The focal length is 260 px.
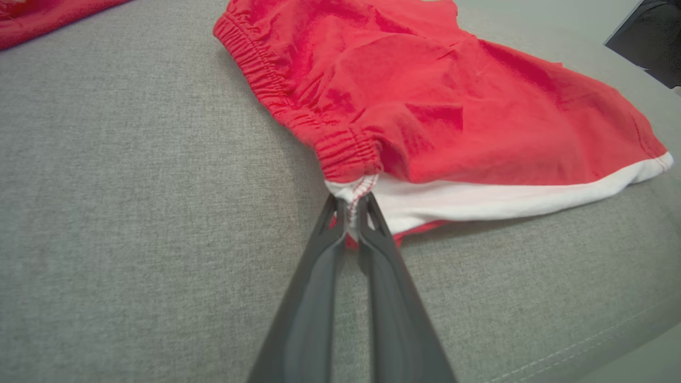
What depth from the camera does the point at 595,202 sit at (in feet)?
0.579

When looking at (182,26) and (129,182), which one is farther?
(182,26)

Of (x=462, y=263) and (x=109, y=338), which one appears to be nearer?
(x=109, y=338)

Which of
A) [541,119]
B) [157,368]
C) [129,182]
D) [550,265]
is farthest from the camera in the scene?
[541,119]

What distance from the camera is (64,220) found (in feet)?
0.338

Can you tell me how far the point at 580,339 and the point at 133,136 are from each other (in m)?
0.263

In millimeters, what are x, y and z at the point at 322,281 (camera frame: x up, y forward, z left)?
(-25, 65, 4)

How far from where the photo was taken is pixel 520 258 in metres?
0.143

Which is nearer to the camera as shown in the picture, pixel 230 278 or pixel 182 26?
pixel 230 278

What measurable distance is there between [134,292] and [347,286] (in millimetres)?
85

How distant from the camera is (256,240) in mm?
117

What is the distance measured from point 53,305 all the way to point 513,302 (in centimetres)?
20.3

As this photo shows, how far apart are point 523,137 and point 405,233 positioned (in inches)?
4.30

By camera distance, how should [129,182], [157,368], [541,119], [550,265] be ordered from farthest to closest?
[541,119]
[550,265]
[129,182]
[157,368]

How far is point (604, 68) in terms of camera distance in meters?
0.335

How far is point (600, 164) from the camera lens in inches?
7.46

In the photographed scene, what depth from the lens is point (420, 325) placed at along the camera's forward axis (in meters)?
0.058

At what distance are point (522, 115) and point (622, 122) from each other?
9.7cm

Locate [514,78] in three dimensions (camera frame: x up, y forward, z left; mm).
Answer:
(93, 226, -155)

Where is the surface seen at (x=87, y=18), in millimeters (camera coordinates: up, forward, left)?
(121, 178, 185)

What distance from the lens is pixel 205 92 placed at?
15.4 cm

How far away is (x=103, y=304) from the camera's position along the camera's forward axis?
94mm

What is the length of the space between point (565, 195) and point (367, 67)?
155 millimetres
